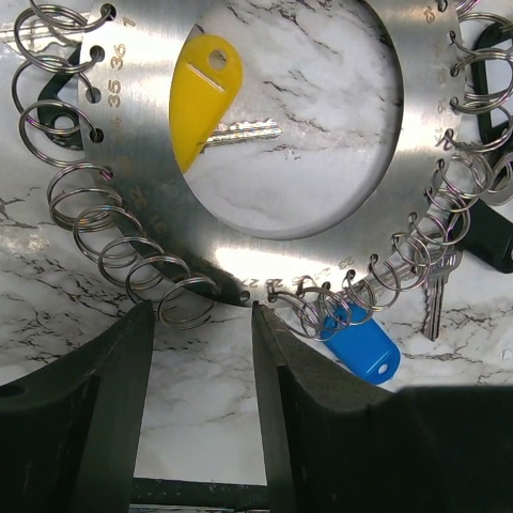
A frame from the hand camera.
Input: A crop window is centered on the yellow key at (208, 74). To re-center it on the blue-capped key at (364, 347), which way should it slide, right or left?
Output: Right.
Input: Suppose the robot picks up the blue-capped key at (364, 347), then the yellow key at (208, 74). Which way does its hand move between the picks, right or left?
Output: Left.
